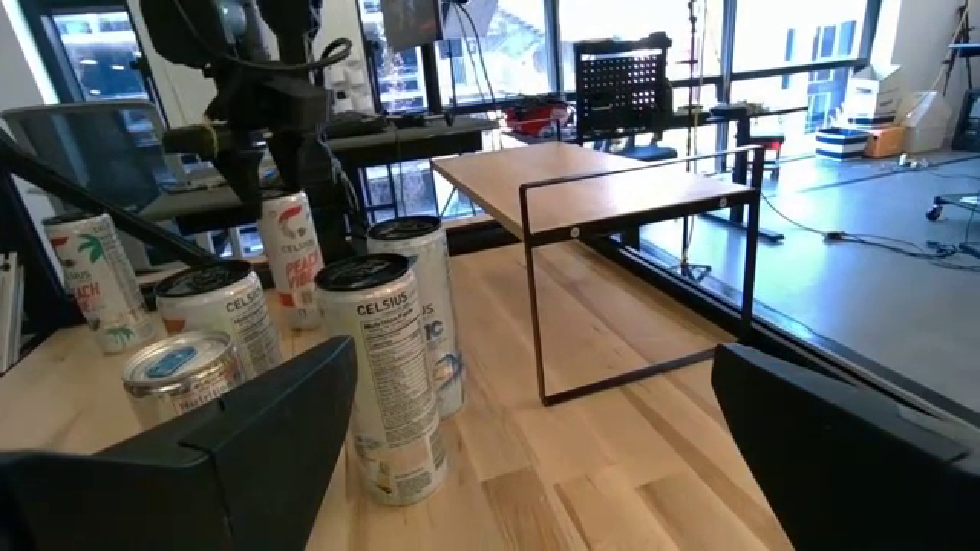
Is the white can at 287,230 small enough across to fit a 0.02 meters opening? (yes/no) No.
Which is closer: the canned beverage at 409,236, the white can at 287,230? The canned beverage is in front.
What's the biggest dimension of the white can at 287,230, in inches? My estimate is 6.3 inches.
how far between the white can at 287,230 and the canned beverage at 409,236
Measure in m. ~0.253 meters
